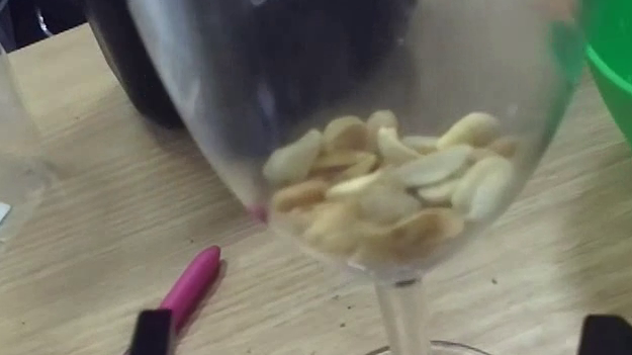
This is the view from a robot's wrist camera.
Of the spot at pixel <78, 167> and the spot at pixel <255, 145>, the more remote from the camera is the spot at pixel <78, 167>.
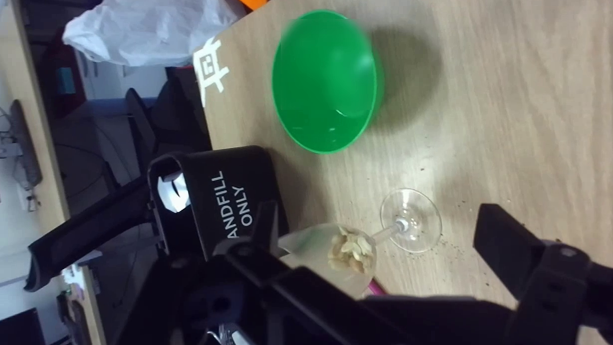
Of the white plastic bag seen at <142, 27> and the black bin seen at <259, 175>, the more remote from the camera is the white plastic bag.
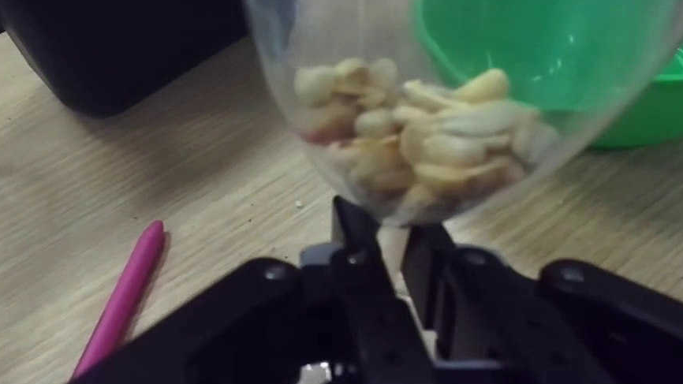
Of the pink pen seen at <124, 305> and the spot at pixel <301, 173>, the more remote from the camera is the spot at pixel <301, 173>.
